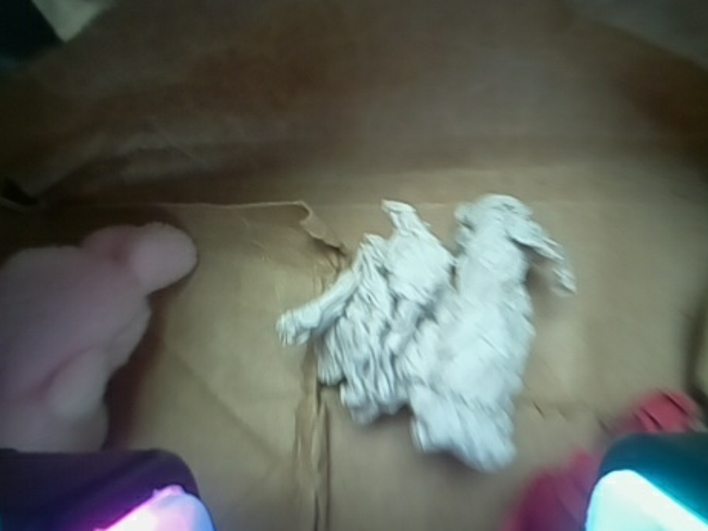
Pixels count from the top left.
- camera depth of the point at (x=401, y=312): 4.3 inches
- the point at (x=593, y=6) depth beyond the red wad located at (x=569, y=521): 1.0 inches
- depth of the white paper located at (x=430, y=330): 4.4 inches
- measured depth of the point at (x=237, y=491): 5.1 inches
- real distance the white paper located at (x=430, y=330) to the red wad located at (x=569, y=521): 1.9 inches
